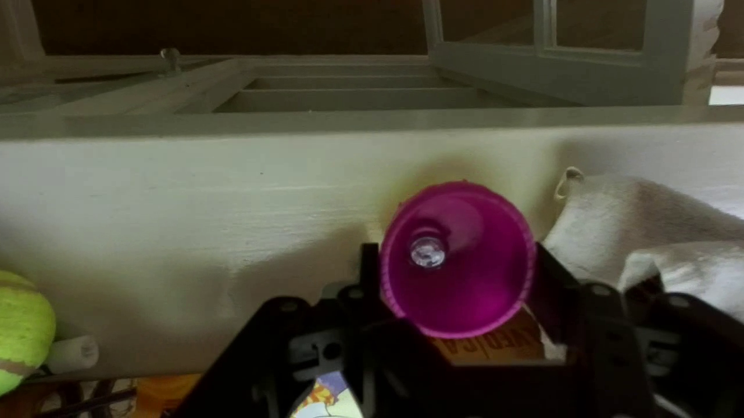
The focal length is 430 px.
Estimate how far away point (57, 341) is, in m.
0.241
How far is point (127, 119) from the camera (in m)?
0.224
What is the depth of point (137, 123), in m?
0.219
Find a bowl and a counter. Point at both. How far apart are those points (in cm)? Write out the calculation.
Bowl: at (483, 278), depth ≈ 16.6 cm
Counter: at (174, 198), depth ≈ 21.9 cm
Offset in the image plane ≈ 14.9 cm
Depth offset = 21.9 − 16.6 = 5.3 cm
Total distance = √(offset in the image plane² + depth offset²) = √(14.9² + 5.3²) = 15.8 cm
